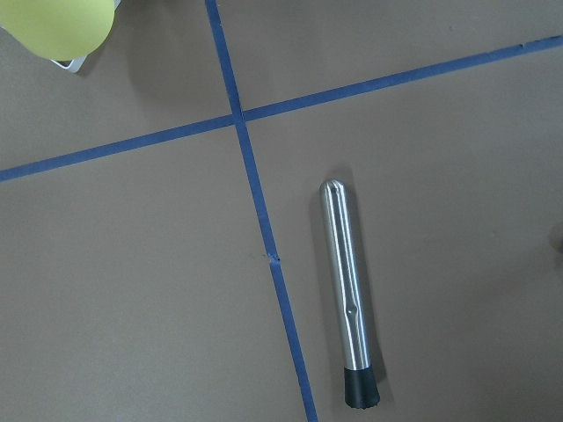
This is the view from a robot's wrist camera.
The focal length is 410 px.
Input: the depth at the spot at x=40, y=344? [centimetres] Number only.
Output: 39.2
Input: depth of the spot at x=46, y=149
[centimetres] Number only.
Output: 37.7
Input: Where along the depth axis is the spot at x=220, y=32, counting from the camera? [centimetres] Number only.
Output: 36.9
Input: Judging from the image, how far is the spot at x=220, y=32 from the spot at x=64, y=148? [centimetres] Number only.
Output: 17.8
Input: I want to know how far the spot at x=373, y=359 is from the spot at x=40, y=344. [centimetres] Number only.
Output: 32.1
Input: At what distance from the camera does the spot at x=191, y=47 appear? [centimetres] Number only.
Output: 37.0
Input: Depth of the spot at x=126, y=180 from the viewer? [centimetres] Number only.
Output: 38.0
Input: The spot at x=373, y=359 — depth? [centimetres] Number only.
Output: 39.4
